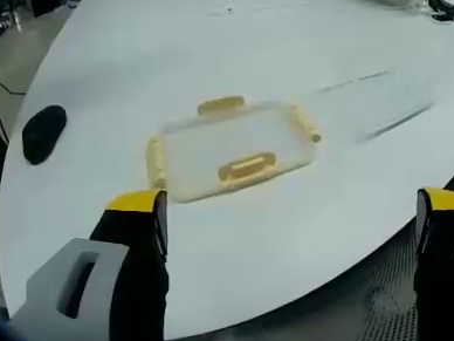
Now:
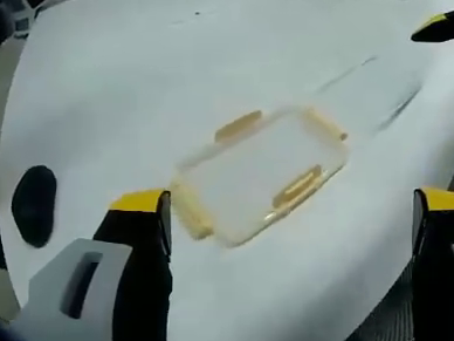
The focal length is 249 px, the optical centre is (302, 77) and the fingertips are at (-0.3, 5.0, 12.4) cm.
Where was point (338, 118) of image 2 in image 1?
[320, 122]
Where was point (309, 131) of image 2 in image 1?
[286, 126]
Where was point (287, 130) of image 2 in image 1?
[265, 121]
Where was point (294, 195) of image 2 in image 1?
[242, 173]
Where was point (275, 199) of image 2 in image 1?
[221, 172]
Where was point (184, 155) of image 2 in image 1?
[168, 121]
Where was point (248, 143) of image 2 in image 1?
[226, 124]
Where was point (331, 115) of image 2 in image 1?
[314, 117]
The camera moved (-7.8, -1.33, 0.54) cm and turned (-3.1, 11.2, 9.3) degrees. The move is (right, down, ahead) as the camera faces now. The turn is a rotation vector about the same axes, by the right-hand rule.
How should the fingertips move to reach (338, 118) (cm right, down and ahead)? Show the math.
Match in image 1: (320, 122)
Lens distortion: small
With the camera's turn undone = (320, 122) rotated by (3.1, -11.2, -9.3) degrees = (277, 109)
Parallax in x = 277 - 338 = -61 px
Pixels from centre = 277 - 302 = -25 px
Depth = (focal length · move right - pixels from centre · move ahead) / parallax = (249 · (-7.8) - (-25) · 0.54) / (-61) = (-1942.2 - (-13.5)) / (-61) = -1928.7 / (-61) = 31.6 cm
Right of the camera ≈ 4.7 cm
Down from the camera ≈ 5.4 cm
Offset = (right, down, depth) - fingertips = (4.7, 5.4, 31.6) - (-0.3, 5.0, 12.4) = (5.0, 0.4, 19.2) cm
Would closing now pinch that exact spot? no
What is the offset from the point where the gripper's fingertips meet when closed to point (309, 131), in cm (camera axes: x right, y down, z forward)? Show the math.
Match in image 1: (286, 126)
Lens distortion: small
With the camera's turn undone = (286, 126) rotated by (3.1, -11.2, -9.3) degrees = (244, 119)
Parallax in x = 244 - 309 = -65 px
Pixels from centre = 244 - 302 = -58 px
Depth = (focal length · move right - pixels from centre · move ahead) / parallax = (249 · (-7.8) - (-58) · 0.54) / (-65) = (-1942.2 - (-31.32)) / (-65) = -1910.88 / (-65) = 29.4 cm
Right of the camera ≈ 0.9 cm
Down from the camera ≈ 6.6 cm
Offset = (right, down, depth) - fingertips = (0.9, 6.6, 29.4) - (-0.3, 5.0, 12.4) = (1.2, 1.6, 17.0) cm
Would closing now pinch that exact spot? no
